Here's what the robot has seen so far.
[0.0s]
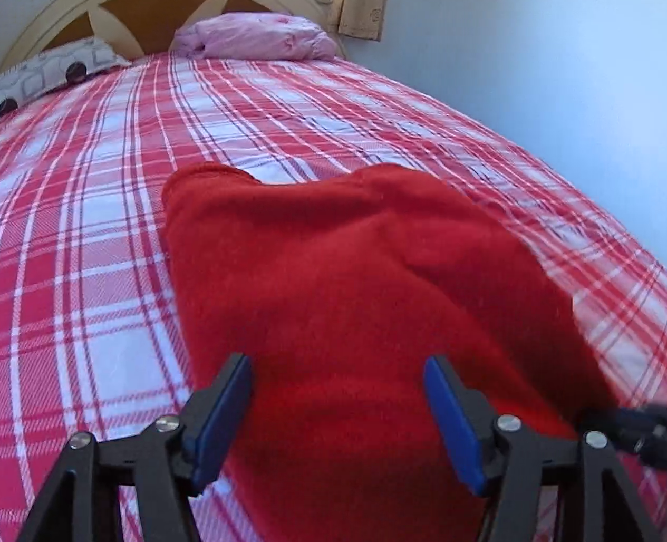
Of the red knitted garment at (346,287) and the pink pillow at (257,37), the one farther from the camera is the pink pillow.
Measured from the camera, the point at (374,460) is 0.09m away.
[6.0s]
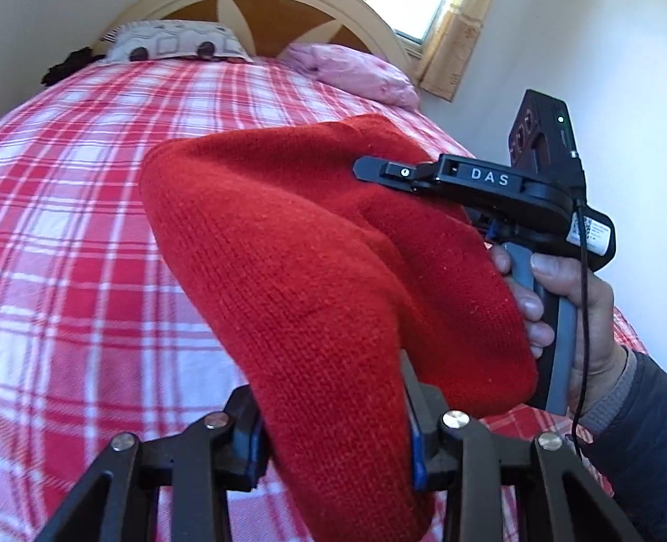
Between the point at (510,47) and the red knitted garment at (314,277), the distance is 2.49m.
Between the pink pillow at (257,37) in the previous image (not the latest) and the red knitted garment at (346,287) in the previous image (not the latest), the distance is 1.13m.
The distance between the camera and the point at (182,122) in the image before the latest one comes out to 0.42m.
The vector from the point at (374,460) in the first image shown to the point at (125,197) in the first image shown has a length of 0.31m.
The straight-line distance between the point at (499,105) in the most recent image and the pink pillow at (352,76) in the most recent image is 1.39m.
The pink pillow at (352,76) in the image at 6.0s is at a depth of 1.15m.
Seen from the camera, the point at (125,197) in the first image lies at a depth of 0.27m.
